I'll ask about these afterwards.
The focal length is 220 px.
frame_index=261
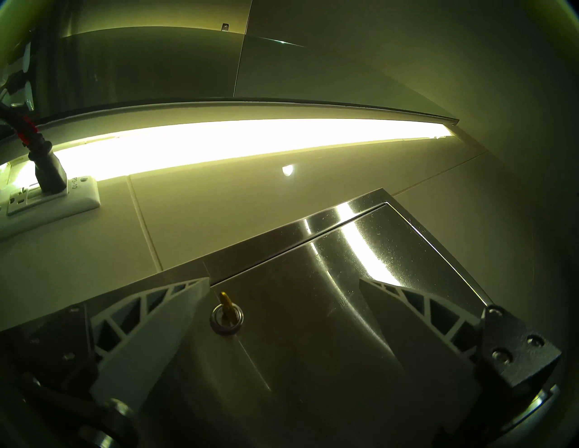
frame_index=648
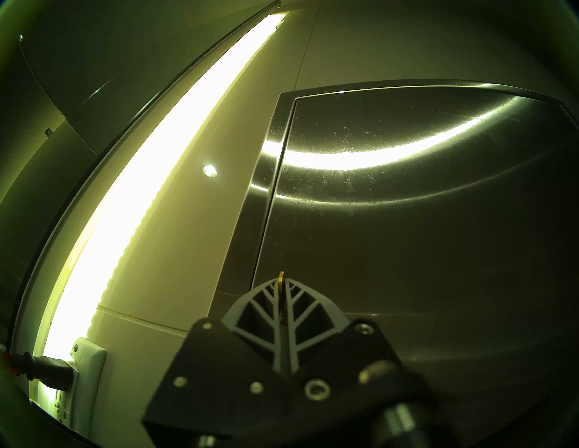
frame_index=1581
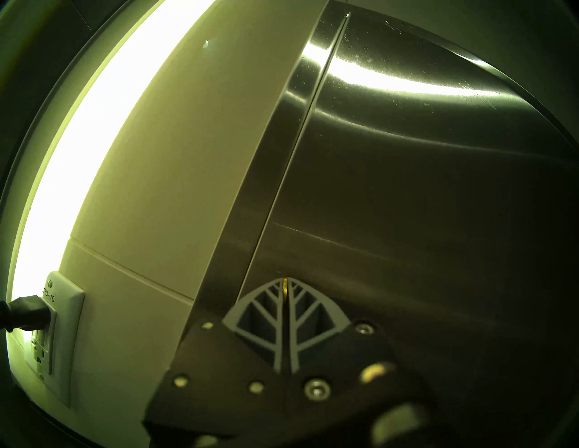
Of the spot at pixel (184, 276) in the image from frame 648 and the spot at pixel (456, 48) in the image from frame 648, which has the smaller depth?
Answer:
The spot at pixel (184, 276) in the image from frame 648.
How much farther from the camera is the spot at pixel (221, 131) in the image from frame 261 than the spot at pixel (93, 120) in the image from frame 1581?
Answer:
0.114 m.
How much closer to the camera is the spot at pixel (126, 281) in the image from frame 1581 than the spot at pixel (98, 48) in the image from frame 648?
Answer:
0.946 m.
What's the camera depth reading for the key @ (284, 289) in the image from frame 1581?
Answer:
~0.114 m.
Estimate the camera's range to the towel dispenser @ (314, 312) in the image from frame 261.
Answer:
~0.166 m.
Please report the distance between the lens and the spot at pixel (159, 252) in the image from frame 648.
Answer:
~0.187 m.
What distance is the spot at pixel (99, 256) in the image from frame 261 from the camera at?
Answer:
~0.147 m.
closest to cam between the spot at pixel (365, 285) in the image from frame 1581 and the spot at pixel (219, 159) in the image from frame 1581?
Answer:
The spot at pixel (365, 285) in the image from frame 1581.
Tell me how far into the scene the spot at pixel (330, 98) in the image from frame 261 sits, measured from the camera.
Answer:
~0.361 m.
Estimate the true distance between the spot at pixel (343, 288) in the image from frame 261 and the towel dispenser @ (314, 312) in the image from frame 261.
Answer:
~0.037 m.
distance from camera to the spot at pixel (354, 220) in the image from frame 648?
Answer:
~0.151 m.
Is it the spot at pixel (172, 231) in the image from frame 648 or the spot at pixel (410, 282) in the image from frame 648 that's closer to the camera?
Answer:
The spot at pixel (410, 282) in the image from frame 648.
